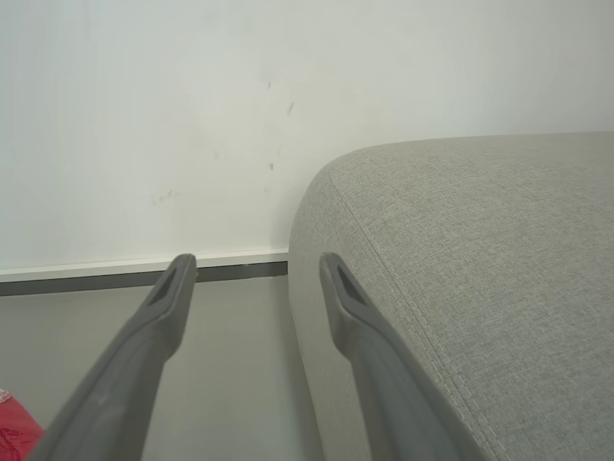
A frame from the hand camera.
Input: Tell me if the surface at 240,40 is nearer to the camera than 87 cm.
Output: yes
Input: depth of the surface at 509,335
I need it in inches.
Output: 6.7
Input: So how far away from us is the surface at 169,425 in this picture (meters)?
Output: 0.402
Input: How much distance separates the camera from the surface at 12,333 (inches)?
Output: 19.4
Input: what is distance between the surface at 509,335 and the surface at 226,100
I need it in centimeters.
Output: 43.8
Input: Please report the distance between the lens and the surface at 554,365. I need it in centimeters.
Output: 15.5
